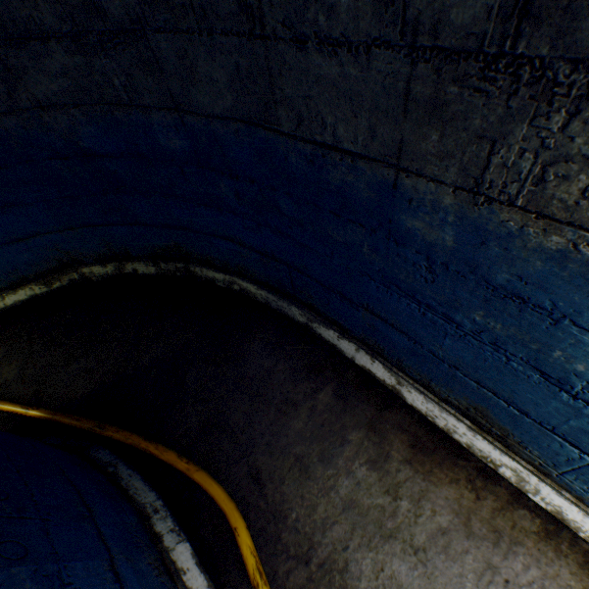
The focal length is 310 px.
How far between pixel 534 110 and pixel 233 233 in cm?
196

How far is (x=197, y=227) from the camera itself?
2601 millimetres

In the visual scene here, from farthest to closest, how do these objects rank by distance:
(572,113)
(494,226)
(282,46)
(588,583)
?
(588,583)
(282,46)
(494,226)
(572,113)

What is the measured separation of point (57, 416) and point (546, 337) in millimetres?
3098

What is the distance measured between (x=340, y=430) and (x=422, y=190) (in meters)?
1.63

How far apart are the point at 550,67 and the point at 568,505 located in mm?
2024

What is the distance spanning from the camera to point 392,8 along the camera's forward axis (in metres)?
0.81

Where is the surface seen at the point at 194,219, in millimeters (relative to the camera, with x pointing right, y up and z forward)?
(-798, 603, 2519)

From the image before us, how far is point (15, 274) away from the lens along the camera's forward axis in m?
3.21

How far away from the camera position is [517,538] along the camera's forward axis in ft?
5.38

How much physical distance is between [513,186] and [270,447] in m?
1.97

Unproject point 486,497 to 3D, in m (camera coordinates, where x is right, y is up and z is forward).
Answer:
(1.09, -1.15, 1.76)

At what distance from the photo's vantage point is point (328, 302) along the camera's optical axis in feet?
7.21

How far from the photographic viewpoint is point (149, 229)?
2887 millimetres

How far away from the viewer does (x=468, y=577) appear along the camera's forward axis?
158 centimetres

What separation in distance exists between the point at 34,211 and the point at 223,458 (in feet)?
8.77

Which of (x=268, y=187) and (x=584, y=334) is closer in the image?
(x=584, y=334)

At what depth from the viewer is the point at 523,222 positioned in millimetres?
907

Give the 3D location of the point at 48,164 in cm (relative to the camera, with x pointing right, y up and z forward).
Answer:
(-192, 102, 247)

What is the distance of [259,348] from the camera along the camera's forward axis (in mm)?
2581

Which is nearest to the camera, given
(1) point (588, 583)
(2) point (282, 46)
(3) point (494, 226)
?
(3) point (494, 226)

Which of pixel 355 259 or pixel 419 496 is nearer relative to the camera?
pixel 355 259

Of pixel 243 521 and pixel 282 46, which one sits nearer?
pixel 282 46
